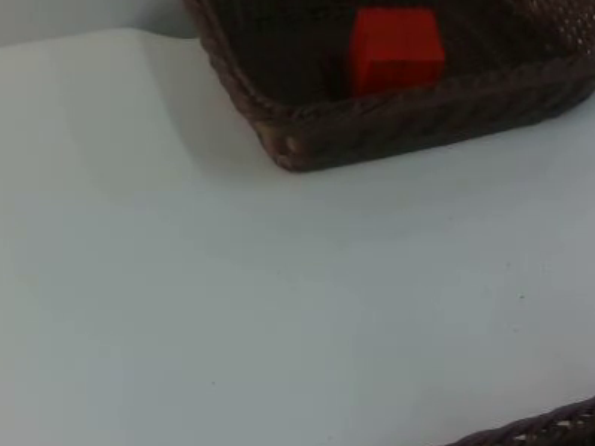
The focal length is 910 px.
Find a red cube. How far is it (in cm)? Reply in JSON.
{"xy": [394, 49], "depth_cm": 57.9}
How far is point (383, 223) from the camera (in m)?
0.583
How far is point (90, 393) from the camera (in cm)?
50.5
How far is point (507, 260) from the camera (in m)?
0.564
